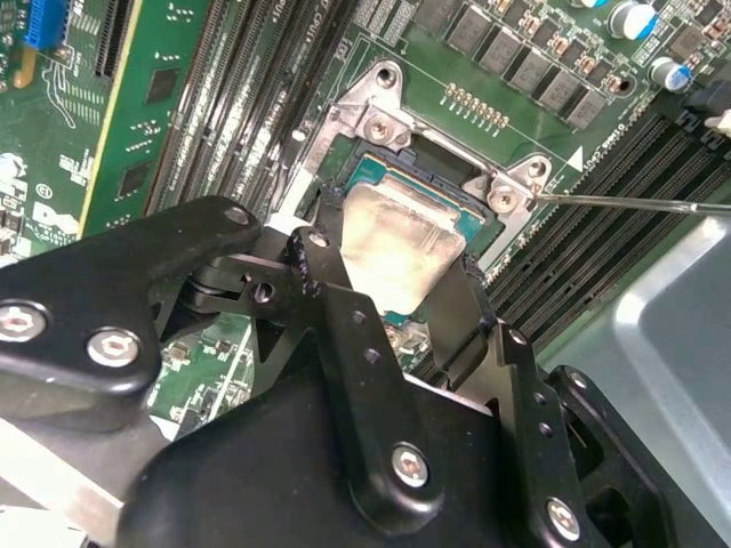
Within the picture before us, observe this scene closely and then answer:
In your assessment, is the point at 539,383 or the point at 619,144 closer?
the point at 539,383

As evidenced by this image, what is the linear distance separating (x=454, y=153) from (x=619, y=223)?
6.6 centimetres

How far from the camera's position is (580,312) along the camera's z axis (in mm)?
176

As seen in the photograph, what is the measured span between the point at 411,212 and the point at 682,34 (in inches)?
3.42

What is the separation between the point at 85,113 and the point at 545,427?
0.15m

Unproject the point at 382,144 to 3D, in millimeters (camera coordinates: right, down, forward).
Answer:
(6, -38, 135)

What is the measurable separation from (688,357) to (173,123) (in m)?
0.18

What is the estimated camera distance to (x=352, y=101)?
0.433 feet

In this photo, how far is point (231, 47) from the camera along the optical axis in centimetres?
12.4

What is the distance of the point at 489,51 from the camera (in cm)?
11.9

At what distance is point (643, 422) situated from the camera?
0.479 feet

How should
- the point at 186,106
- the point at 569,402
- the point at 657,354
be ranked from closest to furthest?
the point at 569,402, the point at 186,106, the point at 657,354

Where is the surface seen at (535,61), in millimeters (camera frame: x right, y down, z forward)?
(46, -56, 119)

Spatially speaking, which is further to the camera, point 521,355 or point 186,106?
point 186,106

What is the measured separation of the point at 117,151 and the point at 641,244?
16.8 centimetres

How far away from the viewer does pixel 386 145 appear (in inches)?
5.41

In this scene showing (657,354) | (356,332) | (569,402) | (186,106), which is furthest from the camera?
(657,354)

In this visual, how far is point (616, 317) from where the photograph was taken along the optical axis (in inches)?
6.80

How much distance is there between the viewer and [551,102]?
12.7 centimetres

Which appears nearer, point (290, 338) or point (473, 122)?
point (290, 338)

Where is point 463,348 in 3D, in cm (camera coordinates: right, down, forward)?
(2.8, 2.1, 12.7)

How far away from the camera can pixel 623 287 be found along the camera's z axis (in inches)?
6.68

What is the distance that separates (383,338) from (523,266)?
0.09 metres
